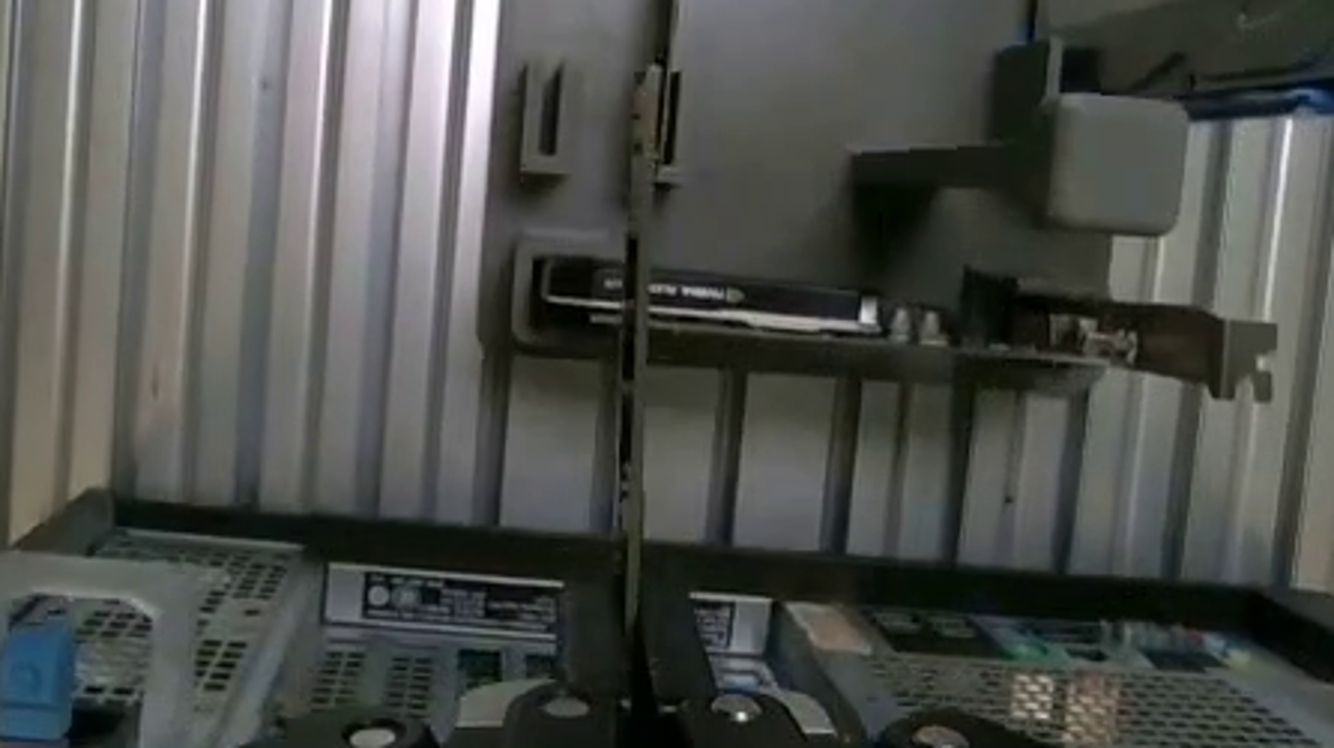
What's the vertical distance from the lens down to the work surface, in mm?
The camera is at 386mm.

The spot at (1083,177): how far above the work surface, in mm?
It's 145mm up.

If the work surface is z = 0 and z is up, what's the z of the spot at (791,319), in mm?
Its height is 80mm.

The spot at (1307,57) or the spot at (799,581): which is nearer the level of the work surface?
The spot at (799,581) is lower.

